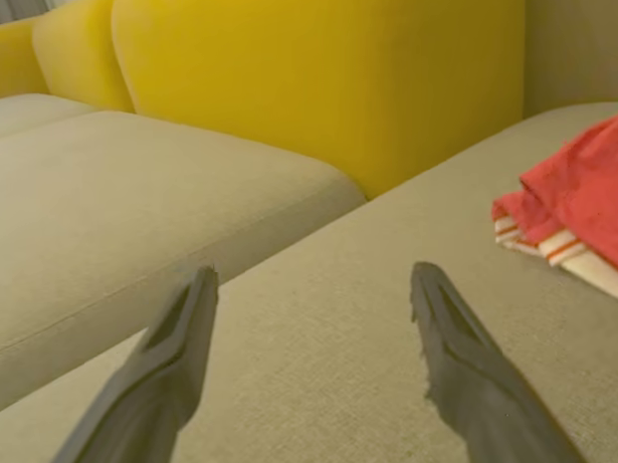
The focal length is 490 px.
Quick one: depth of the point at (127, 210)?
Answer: 63.7 centimeters
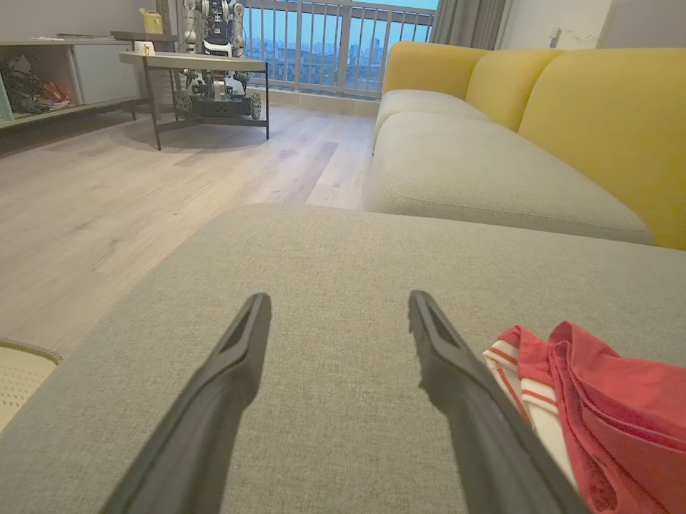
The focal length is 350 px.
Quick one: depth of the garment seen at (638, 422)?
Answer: 18.4 centimeters
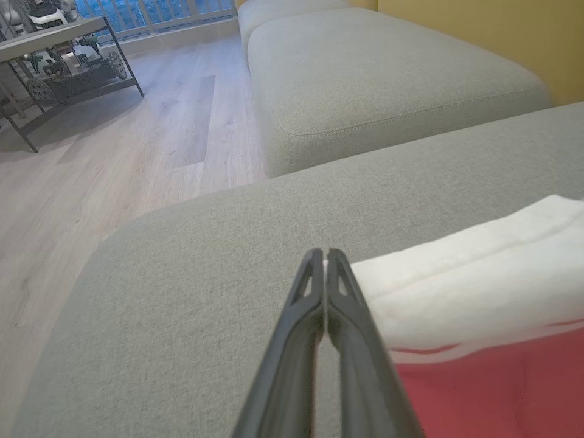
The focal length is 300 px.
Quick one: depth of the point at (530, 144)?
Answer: 29.6 centimeters
